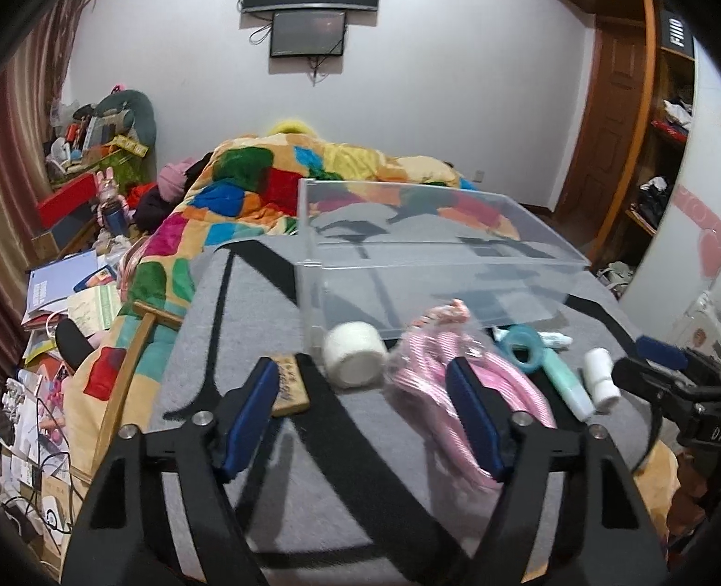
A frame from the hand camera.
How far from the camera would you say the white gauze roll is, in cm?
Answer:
The white gauze roll sits about 16.0 cm away.
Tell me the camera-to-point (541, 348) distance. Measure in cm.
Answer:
I'd say 18.5 cm.
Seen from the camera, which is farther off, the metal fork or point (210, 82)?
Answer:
I can't find the metal fork in this picture.
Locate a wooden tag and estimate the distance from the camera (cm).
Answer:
(290, 387), 16.2 cm
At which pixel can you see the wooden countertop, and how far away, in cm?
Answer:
I can't see the wooden countertop here.
